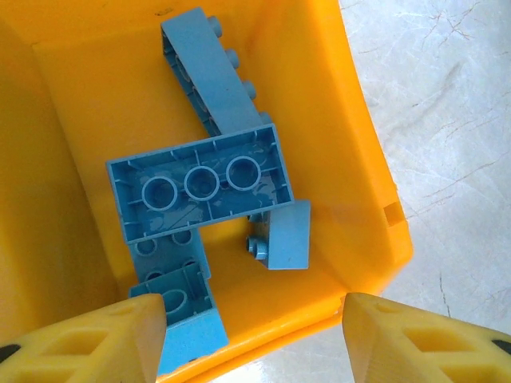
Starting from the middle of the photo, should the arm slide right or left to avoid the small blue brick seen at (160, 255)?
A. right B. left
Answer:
A. right
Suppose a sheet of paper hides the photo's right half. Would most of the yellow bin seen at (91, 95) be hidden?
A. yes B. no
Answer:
B. no
